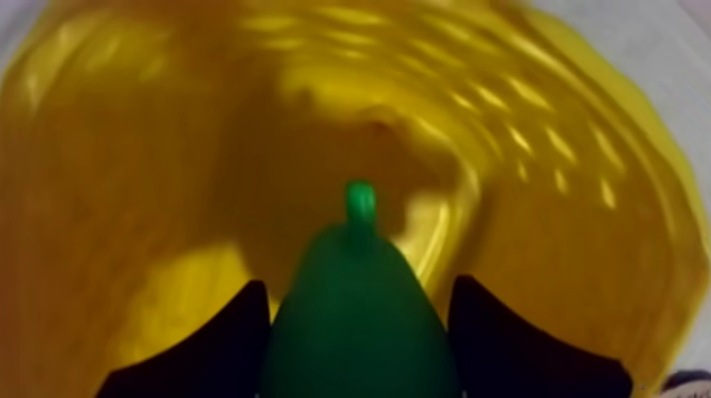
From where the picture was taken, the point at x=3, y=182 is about 3.0 inches away.
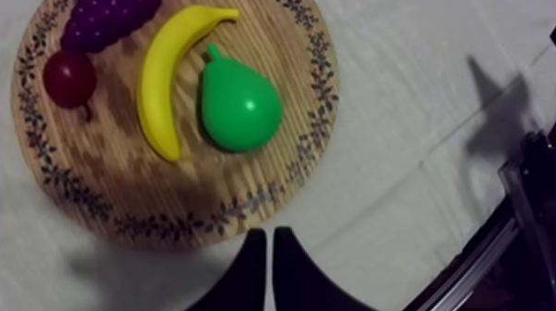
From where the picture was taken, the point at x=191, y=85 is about 12.9 inches away.
